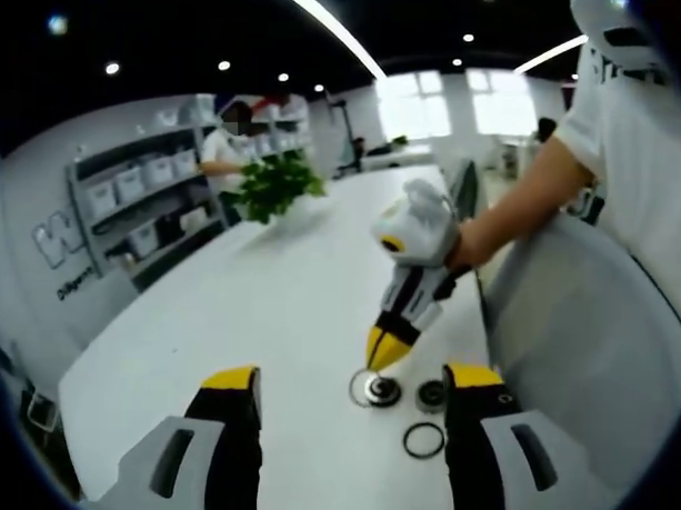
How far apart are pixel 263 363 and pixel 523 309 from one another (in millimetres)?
401

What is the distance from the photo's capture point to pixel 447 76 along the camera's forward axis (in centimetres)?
345.4

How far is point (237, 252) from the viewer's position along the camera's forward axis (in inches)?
34.04

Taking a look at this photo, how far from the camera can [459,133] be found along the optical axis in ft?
12.888

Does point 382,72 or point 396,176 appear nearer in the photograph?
point 396,176

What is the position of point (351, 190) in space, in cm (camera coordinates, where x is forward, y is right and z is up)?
(135.4, 6.5, 37.9)

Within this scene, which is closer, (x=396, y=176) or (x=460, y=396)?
(x=460, y=396)

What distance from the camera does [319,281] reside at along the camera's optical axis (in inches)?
21.07

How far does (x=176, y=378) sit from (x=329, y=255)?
49.0 cm

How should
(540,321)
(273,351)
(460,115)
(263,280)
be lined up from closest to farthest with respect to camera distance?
(540,321) < (273,351) < (263,280) < (460,115)

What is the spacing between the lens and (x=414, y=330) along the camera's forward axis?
0.222 metres

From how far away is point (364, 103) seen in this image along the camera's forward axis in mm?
4391

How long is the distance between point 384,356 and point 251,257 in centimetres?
66.5

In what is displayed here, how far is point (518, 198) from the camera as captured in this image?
22.6 cm

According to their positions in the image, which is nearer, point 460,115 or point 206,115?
point 206,115

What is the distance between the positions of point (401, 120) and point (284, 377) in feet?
16.912

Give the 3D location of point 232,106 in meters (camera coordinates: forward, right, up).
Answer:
(1.317, -0.776, 1.065)

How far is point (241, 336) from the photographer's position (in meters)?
0.414

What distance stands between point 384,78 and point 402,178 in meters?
4.241

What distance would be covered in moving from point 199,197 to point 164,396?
284.3 centimetres

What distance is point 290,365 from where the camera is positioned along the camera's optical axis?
33.0 cm

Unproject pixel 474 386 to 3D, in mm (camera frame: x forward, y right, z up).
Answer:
(76, 56, -55)

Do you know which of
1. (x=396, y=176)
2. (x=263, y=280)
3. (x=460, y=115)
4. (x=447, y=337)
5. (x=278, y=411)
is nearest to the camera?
(x=278, y=411)
